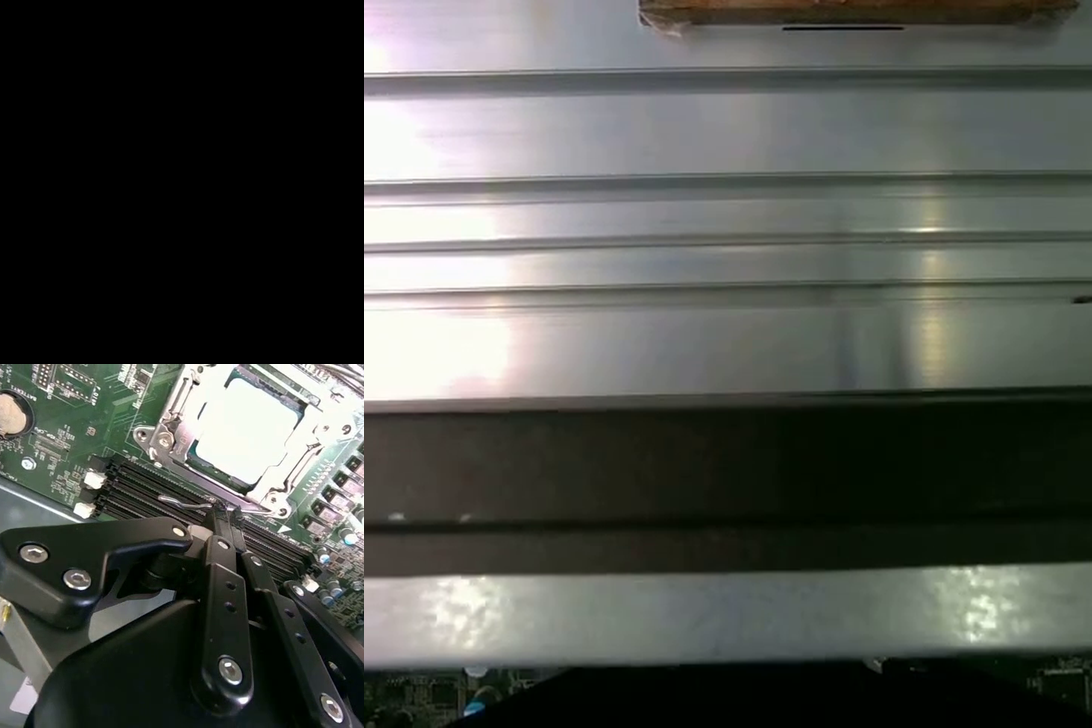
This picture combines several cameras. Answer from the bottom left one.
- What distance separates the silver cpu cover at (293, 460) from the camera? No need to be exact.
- I'd say 16 cm.
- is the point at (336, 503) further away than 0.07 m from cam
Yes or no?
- Yes
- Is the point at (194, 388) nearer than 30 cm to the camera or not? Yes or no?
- Yes
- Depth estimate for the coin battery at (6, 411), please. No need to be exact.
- Close to 16 cm.
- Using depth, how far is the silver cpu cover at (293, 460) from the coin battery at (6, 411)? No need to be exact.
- It comes to 15 cm.
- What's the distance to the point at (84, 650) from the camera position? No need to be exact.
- The camera is 6 cm from the point at (84, 650).
